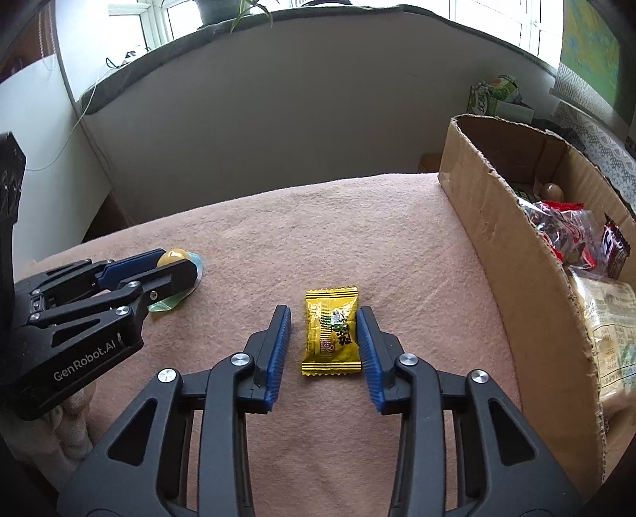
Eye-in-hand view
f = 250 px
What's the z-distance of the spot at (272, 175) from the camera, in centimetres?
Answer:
about 63.8 cm
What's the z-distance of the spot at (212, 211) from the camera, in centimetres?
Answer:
about 18.6 cm
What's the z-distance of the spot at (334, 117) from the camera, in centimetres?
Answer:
about 54.0 cm
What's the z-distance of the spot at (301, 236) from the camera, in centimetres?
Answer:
about 16.1 cm
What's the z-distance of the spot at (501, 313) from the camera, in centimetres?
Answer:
about 10.8 cm
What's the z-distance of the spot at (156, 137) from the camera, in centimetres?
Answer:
about 47.0 cm
